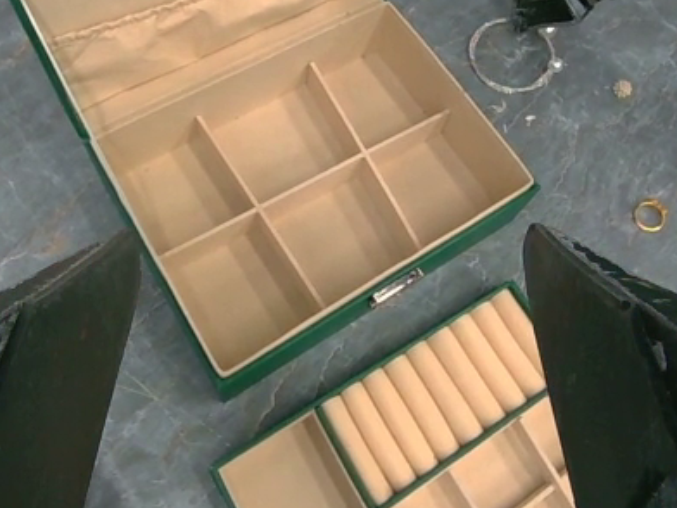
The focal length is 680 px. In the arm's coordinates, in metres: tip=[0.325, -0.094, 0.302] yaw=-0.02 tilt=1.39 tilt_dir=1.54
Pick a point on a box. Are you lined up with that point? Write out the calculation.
Box: pixel (297, 161)
Where the gripper would land, going straight down: (304, 425)
Gap right in the picture ~ -0.008 m
Gap up in the picture ~ 0.174 m
Picture right, in the arm's axes = (cos(yaw), sin(yaw)) = (cos(-0.02), sin(-0.02)) = (1.000, -0.020)
Picture up, in the arm's axes = (-sin(yaw), cos(yaw)) = (0.020, 1.000)
Move = gap right * picture right + gap up * picture up = -0.008 * (1.000, -0.020) + 0.174 * (0.020, 1.000) = (-0.005, 0.174) m
Target = tip + move = (0.325, -0.094) + (-0.005, 0.174) = (0.320, 0.080) m
Length of the move = sqrt((-0.005)**2 + 0.174**2) = 0.174 m
Lined up (within 0.02 m)? 0.174 >= 0.02, so no
